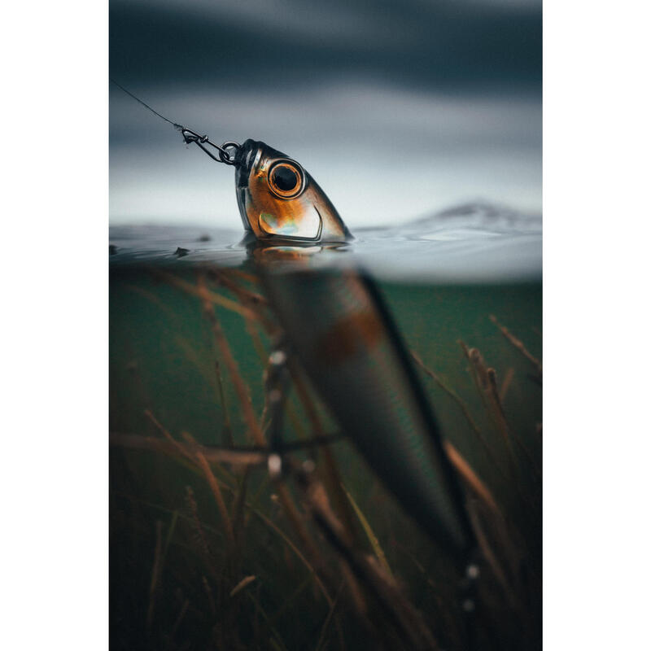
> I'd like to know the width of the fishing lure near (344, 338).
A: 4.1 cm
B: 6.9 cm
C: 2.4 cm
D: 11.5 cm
C: 2.4 cm
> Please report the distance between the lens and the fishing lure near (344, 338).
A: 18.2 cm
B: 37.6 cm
A: 18.2 cm
